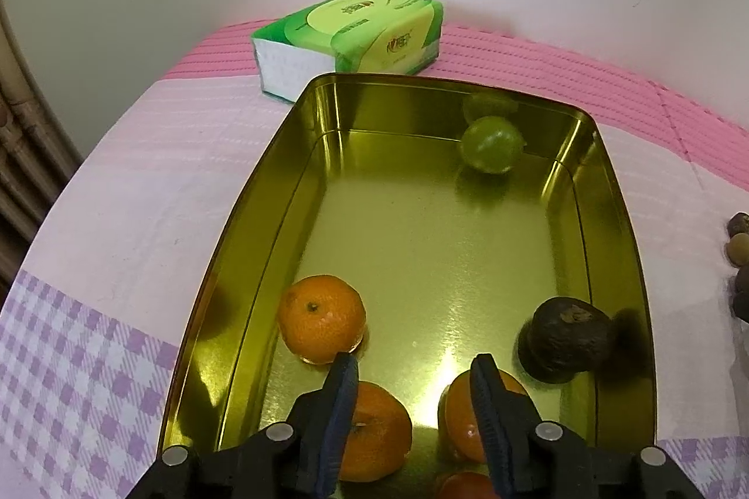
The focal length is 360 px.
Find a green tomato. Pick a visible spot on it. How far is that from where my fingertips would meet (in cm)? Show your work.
Where the fingertips would meet: at (413, 365), depth ≈ 13.1 cm
Green tomato: at (493, 143), depth ≈ 19.9 cm
Ahead = object depth − fingertip depth = 19.9 − 13.1 = 6.8 cm
Right of the fingertips ≈ 4.6 cm
Down from the fingertips ≈ -10.9 cm
Distance = √(ahead² + right² + down²) = √(6.8² + 4.6² + (-10.9)²) = 13.6 cm
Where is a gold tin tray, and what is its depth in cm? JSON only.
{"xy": [363, 191], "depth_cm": 20.8}
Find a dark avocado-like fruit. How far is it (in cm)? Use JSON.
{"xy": [568, 337], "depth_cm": 14.3}
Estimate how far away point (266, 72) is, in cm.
24.2
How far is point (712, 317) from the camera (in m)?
0.180
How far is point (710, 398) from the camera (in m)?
0.153
